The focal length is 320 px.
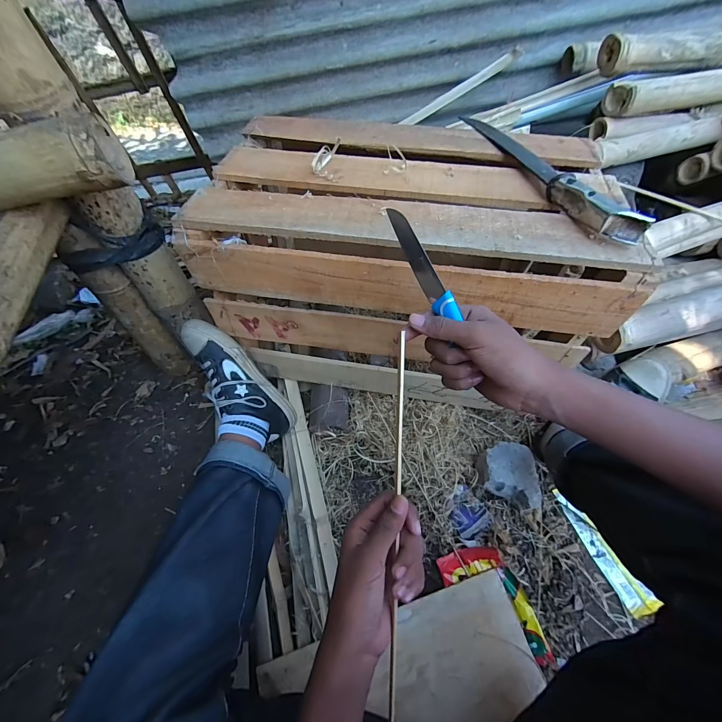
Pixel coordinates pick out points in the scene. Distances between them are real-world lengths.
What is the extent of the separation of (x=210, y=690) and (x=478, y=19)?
1.388 metres

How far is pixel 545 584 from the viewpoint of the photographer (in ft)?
1.841

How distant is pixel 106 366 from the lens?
2.710 feet

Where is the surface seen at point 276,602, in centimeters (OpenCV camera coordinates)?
(-13.9, 39.8, 53.5)

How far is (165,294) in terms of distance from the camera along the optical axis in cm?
59.9

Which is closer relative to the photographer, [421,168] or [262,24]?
[421,168]

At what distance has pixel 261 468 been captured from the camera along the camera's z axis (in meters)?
0.516

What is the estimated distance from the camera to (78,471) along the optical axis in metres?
0.651

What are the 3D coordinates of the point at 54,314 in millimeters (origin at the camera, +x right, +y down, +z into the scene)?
(-841, -128, 891)

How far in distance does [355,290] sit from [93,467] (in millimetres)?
647

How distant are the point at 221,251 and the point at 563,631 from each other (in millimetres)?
777

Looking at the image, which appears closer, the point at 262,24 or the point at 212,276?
the point at 212,276

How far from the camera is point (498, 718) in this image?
47.1 cm

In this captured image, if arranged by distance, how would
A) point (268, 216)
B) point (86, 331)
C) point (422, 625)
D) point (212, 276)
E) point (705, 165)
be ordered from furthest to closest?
point (86, 331)
point (705, 165)
point (422, 625)
point (212, 276)
point (268, 216)

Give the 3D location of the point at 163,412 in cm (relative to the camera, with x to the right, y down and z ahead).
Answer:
(-44.1, 11.5, 72.4)

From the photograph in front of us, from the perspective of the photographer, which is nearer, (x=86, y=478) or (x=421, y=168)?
(x=421, y=168)

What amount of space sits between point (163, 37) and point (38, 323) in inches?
30.97

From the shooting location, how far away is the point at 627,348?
0.568 meters

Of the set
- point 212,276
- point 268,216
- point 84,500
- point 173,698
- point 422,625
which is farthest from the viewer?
point 84,500

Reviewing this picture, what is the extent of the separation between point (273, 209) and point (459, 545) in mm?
622

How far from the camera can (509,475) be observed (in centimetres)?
58.8

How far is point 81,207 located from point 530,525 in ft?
2.950

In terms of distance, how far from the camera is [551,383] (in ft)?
0.825
